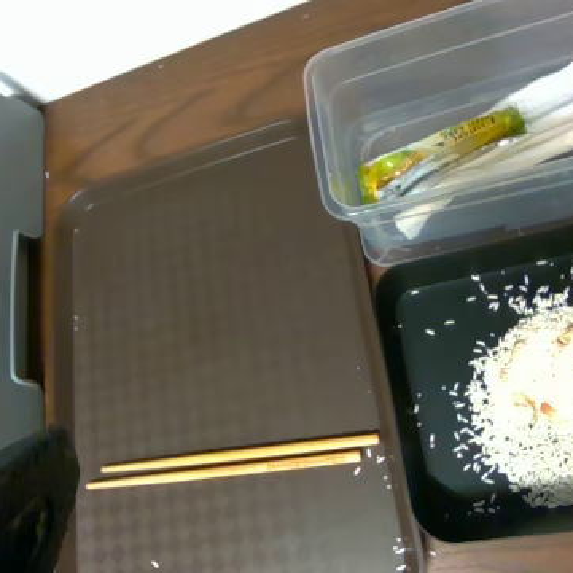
**distance gripper fingertips→the thin wooden chopstick seen at <327, 444>?**
30.8 cm in a straight line.

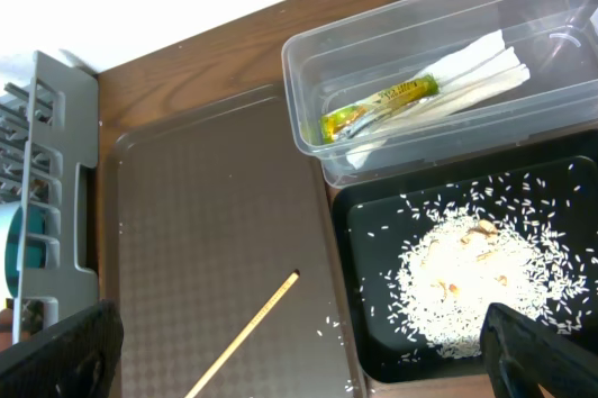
**distance gripper fingertips→the thin wooden chopstick?**
31.1 cm in a straight line.

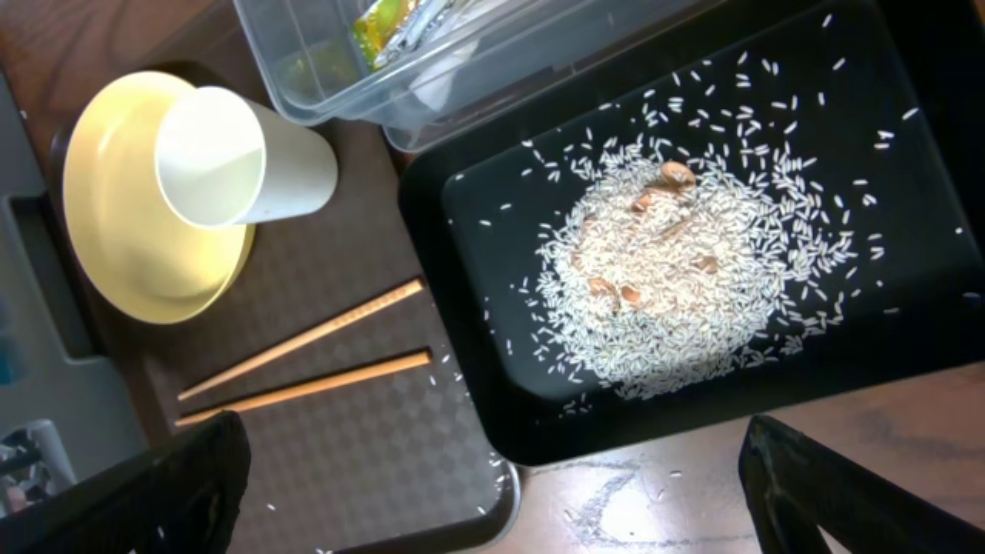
**distance gripper fingertips→the black tray seen at <914, 54>?**
28.1 cm in a straight line.

